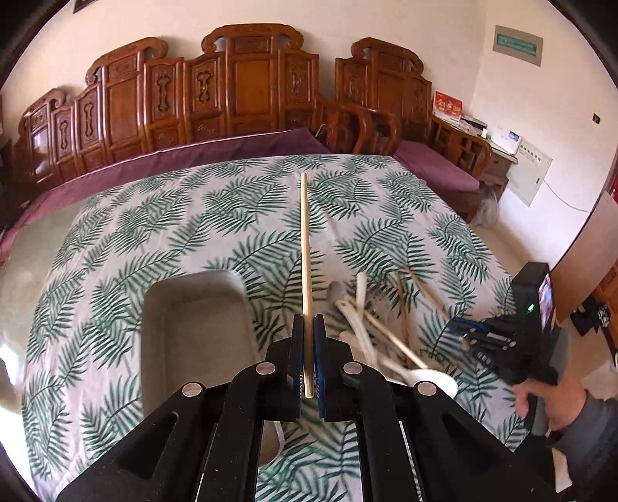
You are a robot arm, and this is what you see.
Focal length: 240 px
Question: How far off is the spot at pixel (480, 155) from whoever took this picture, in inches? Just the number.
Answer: 37.8

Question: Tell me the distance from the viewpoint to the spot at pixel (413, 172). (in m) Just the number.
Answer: 0.861

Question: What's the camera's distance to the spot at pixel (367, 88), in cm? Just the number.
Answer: 107.2

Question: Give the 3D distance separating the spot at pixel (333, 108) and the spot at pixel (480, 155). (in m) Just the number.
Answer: 0.851

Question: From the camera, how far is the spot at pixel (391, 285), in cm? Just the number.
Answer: 33.6

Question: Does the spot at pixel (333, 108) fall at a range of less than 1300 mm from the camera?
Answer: yes

